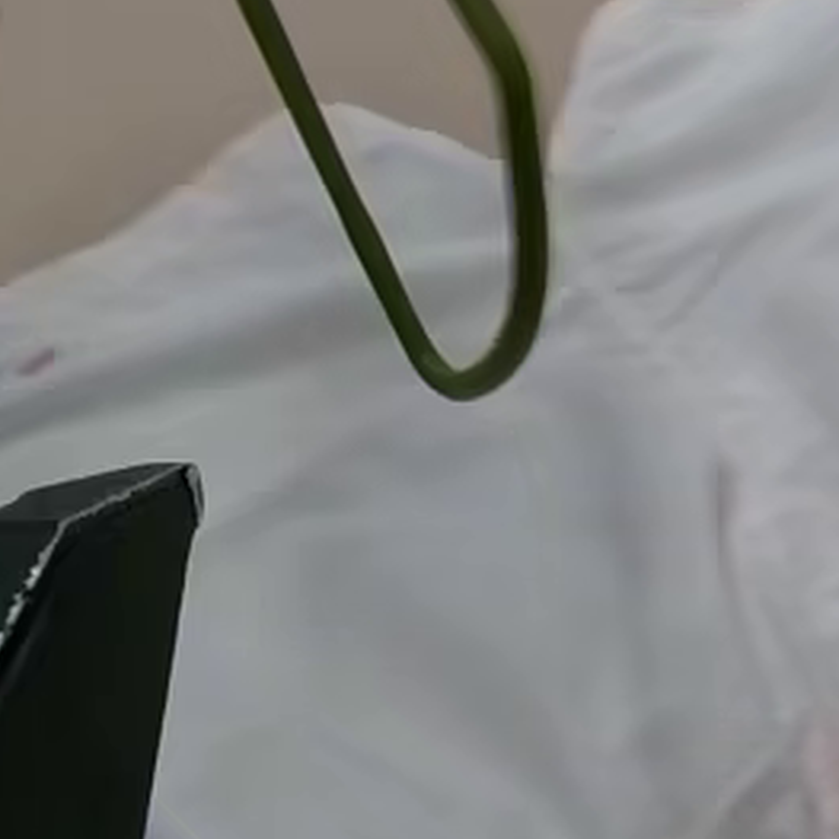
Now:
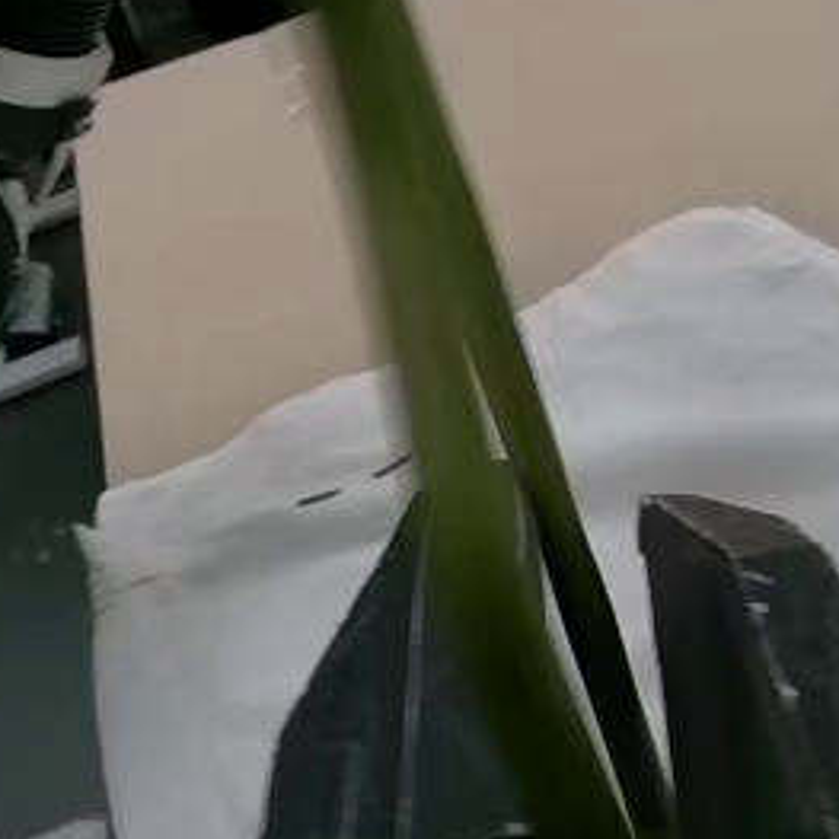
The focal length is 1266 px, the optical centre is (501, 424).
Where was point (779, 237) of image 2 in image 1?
[370, 123]
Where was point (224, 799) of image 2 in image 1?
out of view
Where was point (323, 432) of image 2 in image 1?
out of view
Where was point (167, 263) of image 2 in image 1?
out of view
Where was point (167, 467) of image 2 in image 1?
out of view
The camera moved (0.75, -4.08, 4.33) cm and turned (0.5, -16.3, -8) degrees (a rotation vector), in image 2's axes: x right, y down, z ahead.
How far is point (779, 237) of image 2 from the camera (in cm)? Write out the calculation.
In image 1: (370, 123)
Lens distortion: small
With the camera's turn undone = (370, 123) rotated by (-0.5, 16.3, 8) degrees = (775, 140)
Disparity in y = 140 - 237 = -97 px
Pixels from centre = 140 - 424 = -284 px
Depth = (focal length * move down - pixels from centre * move ahead) / disparity = (1266 * (-4.08) - (-284) * 4.33) / (-97) = (-5165.28 - (-1229.72)) / (-97) = -3935.56 / (-97) = 40.6 cm
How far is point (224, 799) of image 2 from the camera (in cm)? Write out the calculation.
In image 1: out of view, so can't triangulate
Depth: about 31.9 cm
